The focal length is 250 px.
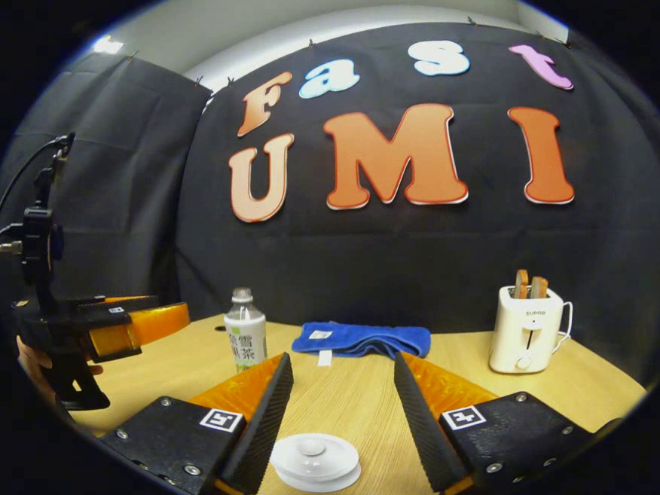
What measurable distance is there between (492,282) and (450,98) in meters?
0.550

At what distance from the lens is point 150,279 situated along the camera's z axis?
2.475 ft

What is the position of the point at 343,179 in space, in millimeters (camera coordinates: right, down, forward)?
(34, -206, 622)

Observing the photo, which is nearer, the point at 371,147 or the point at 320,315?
the point at 371,147

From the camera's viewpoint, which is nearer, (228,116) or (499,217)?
(499,217)

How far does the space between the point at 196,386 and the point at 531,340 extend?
23.64 inches

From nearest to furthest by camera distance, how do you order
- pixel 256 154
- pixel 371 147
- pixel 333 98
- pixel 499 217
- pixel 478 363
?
pixel 478 363
pixel 499 217
pixel 371 147
pixel 333 98
pixel 256 154

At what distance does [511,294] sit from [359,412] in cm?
37.1

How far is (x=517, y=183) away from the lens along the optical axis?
1.328 feet

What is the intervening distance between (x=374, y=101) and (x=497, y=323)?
71.6cm

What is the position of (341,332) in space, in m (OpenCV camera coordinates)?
(0.029, 0.248, 0.584)

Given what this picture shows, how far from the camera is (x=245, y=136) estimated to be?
2.685 ft

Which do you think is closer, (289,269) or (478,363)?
(478,363)

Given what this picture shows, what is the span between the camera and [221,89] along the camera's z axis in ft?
3.327

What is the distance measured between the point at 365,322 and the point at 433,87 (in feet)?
2.541

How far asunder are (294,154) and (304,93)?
0.309 m

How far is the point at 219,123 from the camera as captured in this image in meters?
0.927

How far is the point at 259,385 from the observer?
104 mm

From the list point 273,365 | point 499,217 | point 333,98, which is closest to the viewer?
point 273,365

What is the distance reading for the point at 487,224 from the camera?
457 mm

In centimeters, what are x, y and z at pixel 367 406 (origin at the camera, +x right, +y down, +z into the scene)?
(5.5, 28.0, 29.5)

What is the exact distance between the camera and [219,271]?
81.5 centimetres

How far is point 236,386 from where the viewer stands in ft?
0.330
